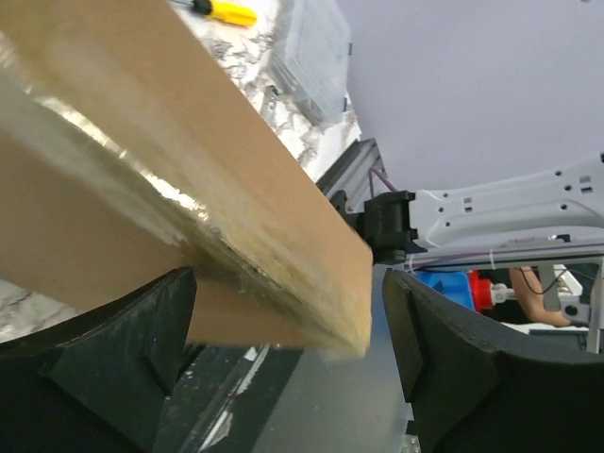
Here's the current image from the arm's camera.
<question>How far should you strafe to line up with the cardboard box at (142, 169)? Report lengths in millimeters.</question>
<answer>Approximately 40 mm to the left.</answer>
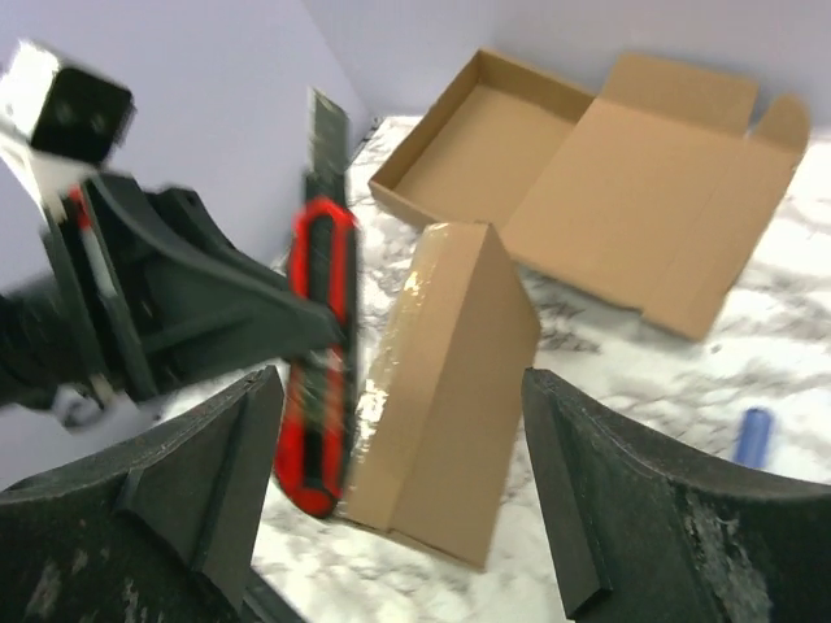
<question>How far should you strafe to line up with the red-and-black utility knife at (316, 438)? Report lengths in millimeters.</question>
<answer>Approximately 40 mm to the left.</answer>
